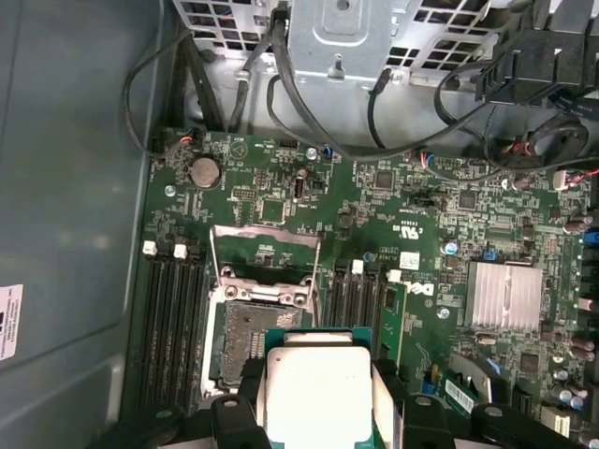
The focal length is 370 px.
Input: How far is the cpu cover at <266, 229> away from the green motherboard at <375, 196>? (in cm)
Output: 9.3 cm
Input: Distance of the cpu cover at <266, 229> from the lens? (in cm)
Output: 20.0 cm
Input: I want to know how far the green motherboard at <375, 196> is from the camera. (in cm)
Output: 25.5 cm
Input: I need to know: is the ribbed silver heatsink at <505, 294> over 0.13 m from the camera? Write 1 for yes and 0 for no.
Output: 1
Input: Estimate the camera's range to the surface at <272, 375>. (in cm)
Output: 15.1 cm
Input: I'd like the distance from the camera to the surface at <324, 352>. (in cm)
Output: 15.2 cm
